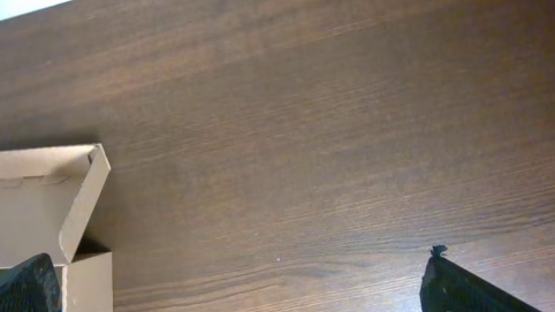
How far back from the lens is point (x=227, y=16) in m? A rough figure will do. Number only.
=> 0.47
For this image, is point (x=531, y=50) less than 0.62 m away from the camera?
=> Yes
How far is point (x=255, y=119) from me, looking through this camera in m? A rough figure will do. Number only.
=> 0.46
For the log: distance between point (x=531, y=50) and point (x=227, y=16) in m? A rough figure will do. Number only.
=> 0.37
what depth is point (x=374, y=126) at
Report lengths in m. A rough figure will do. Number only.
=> 0.46
